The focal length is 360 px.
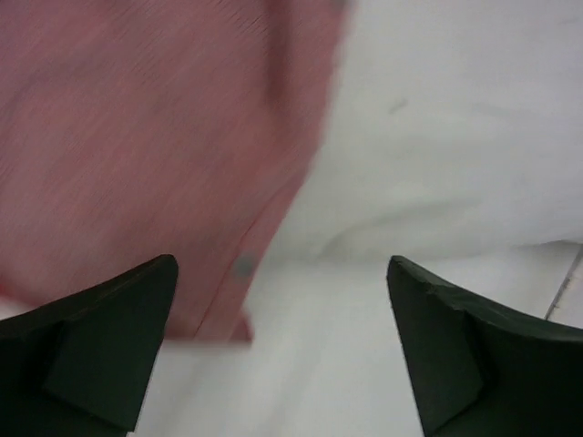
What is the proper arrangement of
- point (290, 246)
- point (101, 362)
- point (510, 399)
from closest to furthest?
point (510, 399)
point (101, 362)
point (290, 246)

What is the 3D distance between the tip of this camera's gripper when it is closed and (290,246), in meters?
0.191

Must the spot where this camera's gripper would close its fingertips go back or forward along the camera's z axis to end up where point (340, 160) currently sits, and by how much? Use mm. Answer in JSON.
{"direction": "forward", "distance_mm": 190}

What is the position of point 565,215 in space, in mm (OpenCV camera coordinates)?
(293, -7, 384)

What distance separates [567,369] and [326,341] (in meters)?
0.324

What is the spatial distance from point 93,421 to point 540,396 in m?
0.101

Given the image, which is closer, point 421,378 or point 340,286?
point 421,378

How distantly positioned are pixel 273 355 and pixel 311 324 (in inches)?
1.88

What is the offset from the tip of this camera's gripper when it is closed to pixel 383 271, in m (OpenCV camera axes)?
(0.097, 0.035, 0.217)

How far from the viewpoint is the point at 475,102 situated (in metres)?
0.355

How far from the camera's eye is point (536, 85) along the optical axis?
14.38 inches

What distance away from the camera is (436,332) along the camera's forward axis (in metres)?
0.099

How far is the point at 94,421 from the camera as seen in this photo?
9.2 centimetres

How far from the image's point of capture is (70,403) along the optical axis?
3.21 inches

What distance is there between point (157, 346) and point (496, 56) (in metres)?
0.397

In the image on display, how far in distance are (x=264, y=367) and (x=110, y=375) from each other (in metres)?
0.270

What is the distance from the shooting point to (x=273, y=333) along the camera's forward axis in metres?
0.348

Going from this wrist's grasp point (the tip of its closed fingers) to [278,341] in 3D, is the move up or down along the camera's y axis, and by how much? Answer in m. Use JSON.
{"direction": "down", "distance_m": 0.101}

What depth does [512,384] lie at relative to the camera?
65 mm

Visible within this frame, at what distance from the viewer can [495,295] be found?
1.320ft

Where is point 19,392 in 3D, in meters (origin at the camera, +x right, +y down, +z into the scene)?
(-0.052, 0.032, 0.067)

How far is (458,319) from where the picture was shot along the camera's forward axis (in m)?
0.086

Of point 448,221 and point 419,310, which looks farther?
point 448,221

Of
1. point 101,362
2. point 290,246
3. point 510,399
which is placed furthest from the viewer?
point 290,246

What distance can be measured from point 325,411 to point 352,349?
7.1cm

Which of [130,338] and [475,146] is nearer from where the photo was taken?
[130,338]

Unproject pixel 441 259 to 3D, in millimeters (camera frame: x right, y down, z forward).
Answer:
(157, 40, 382)
